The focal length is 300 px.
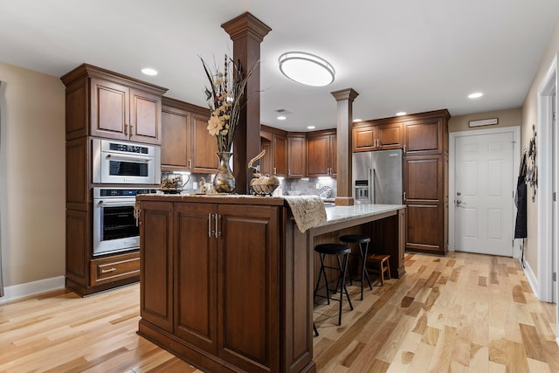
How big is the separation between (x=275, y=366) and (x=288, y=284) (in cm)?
41

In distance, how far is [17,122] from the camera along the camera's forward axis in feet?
10.1

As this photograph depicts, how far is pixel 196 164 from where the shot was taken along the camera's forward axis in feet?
14.8

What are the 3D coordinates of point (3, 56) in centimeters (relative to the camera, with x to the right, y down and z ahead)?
(-266, -125, 287)

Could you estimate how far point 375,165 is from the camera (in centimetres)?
547

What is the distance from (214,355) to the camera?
1754 millimetres

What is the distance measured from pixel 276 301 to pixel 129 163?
2.75 m

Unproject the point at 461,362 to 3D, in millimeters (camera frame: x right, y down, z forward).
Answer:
(1153, 1112, 1887)

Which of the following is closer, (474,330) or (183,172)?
(474,330)

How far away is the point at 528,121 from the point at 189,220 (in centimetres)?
443

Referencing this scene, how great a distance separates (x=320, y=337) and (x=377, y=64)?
8.61 ft

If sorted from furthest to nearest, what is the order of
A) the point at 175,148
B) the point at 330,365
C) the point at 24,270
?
the point at 175,148
the point at 24,270
the point at 330,365

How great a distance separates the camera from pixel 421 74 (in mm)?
3369

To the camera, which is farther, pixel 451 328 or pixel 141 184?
pixel 141 184

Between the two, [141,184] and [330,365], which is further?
[141,184]

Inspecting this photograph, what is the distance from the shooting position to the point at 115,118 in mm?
3322

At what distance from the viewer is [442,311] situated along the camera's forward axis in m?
2.67

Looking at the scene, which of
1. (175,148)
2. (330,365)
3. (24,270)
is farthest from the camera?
(175,148)

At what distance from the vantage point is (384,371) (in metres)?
1.79

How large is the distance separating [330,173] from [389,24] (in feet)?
13.6

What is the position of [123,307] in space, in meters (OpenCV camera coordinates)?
(-1.49, 1.16, 2.86)

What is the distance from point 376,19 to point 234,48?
1.10 meters

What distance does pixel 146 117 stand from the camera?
11.9 ft
